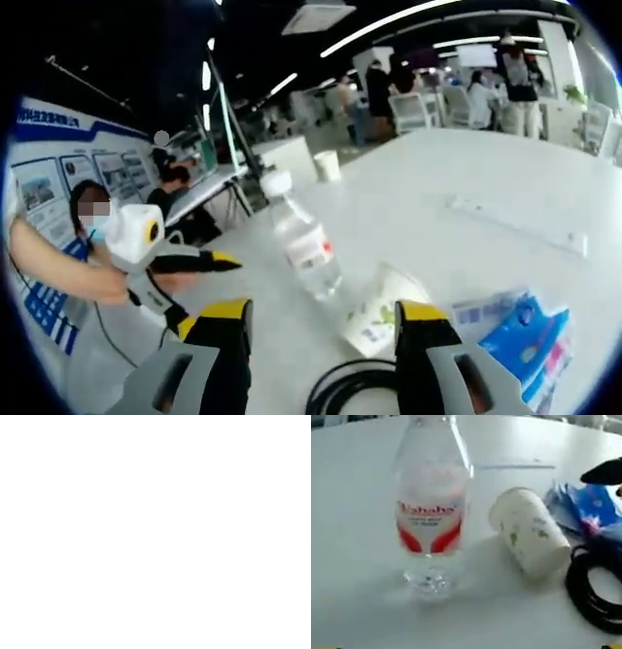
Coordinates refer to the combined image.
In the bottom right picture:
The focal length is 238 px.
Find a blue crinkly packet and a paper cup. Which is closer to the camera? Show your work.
Blue crinkly packet: at (602, 522), depth ≈ 29.1 cm
Paper cup: at (530, 533), depth ≈ 22.2 cm
Compare the depths: 22.2 < 29.1
Closer to the camera: paper cup
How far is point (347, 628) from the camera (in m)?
0.187
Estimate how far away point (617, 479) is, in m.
0.191
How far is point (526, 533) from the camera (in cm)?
22.5
